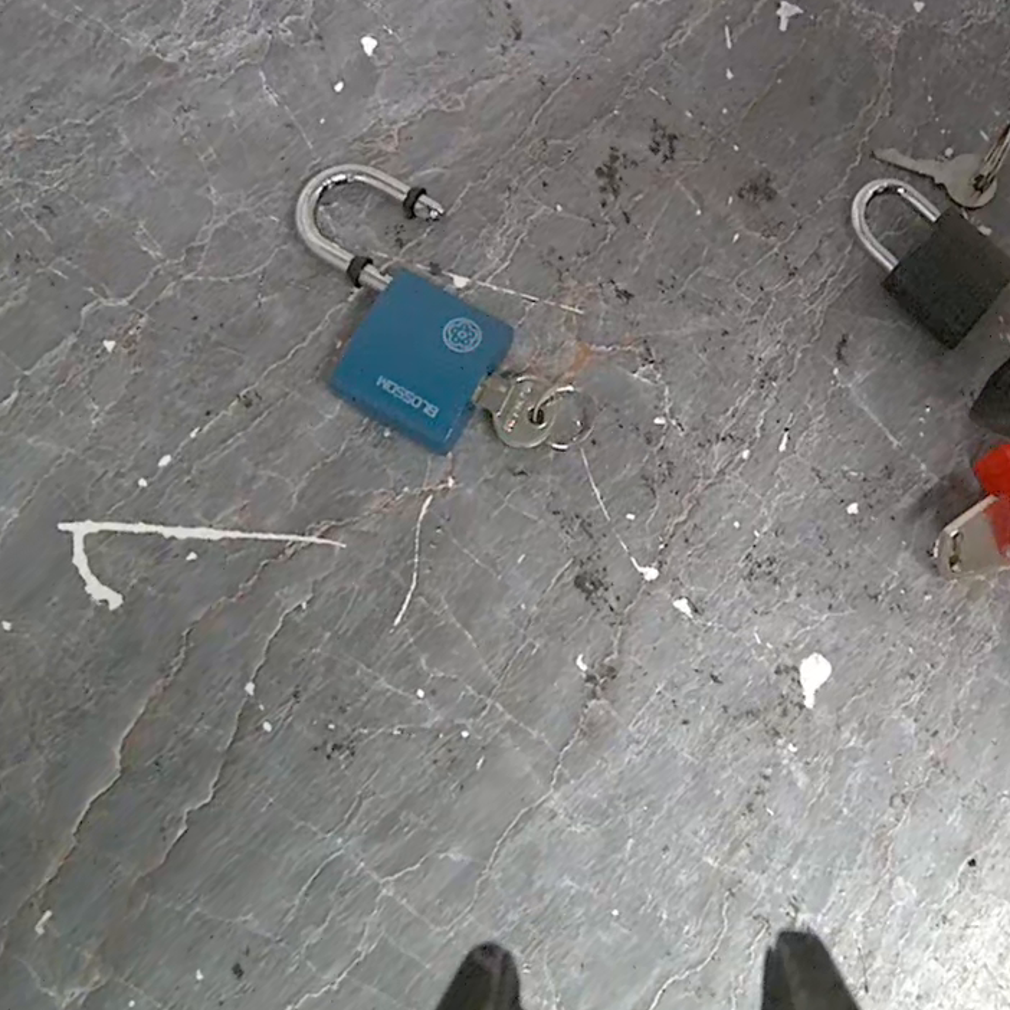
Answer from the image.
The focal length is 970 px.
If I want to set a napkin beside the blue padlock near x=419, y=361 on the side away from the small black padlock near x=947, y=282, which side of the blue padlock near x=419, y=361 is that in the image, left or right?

left

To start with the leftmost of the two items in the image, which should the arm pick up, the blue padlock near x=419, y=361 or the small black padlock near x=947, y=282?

the blue padlock

